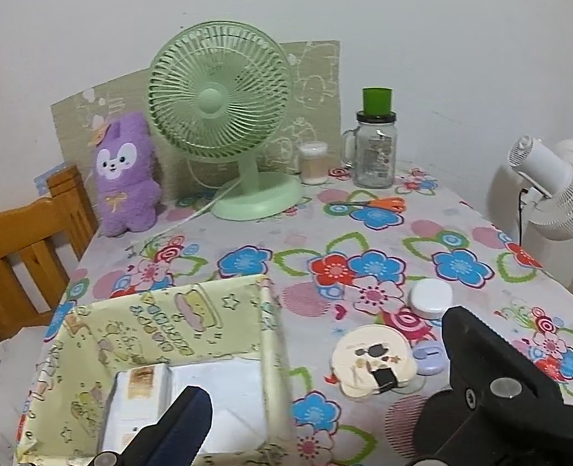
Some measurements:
Of the two, pixel <477, 199> and pixel <444, 27>, the one nearest the camera is pixel <444, 27>.
Of pixel <246, 406> and pixel <205, 248>, the more distant from the viewpoint is pixel <205, 248>.
For pixel <572, 264> versus pixel <336, 61>, the deeper object is pixel <572, 264>.
Measured from the camera, pixel <182, 29> is 547 mm away.
From pixel <572, 264> to pixel <444, 27> it is 1130 mm.
